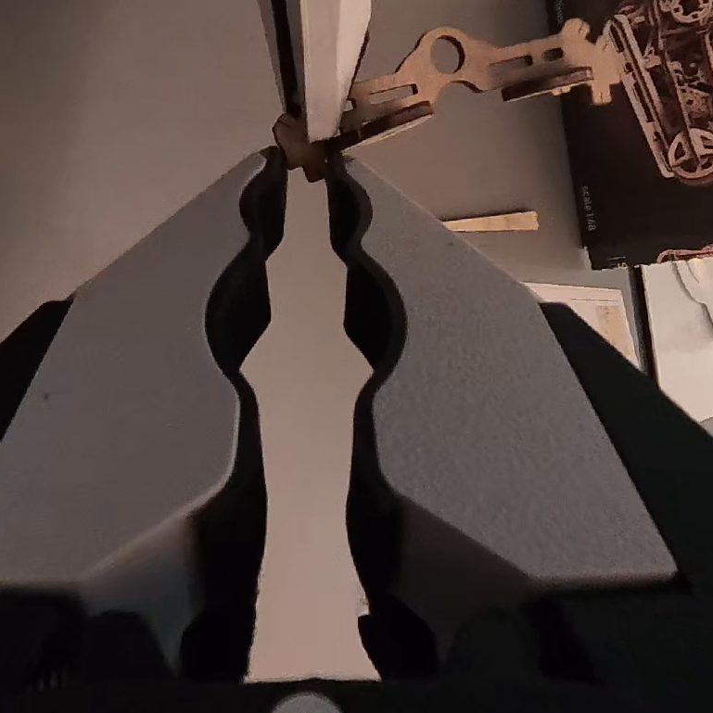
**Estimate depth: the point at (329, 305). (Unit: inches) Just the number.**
9.8

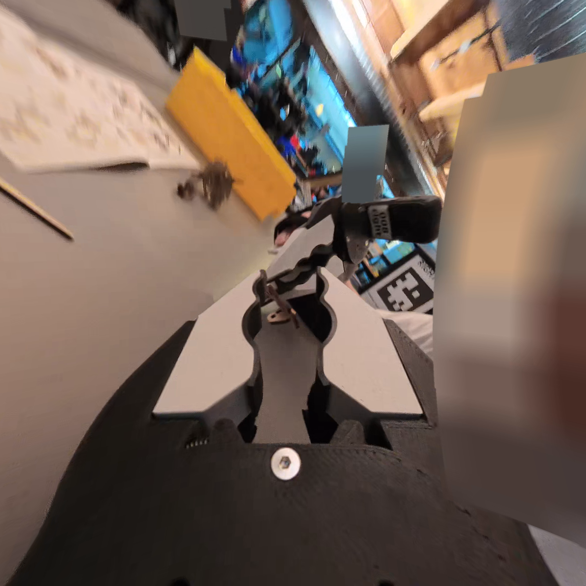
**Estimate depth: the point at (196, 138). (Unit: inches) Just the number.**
18.8

